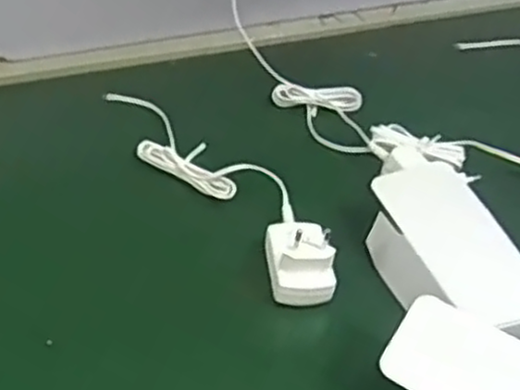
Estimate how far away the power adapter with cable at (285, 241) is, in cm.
56.4
